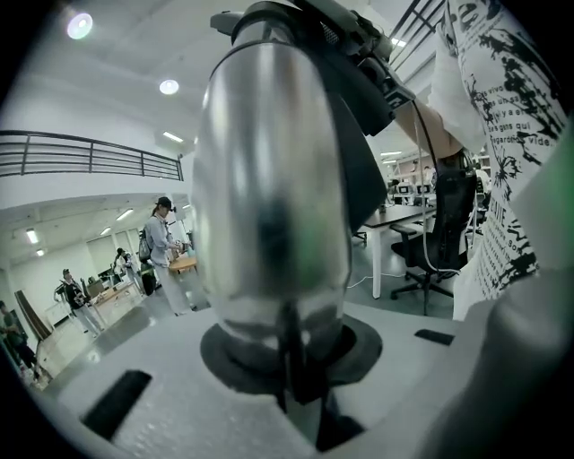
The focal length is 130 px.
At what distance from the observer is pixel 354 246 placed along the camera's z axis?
234.6cm

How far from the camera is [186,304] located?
139.2 cm

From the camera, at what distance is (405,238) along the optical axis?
0.786m

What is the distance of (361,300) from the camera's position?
1.126 m

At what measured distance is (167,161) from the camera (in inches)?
135.13

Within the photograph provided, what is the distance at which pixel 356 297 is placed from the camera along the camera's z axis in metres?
1.197

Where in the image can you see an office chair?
[421,270]

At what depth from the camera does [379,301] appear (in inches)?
40.45

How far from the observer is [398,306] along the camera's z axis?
894 millimetres
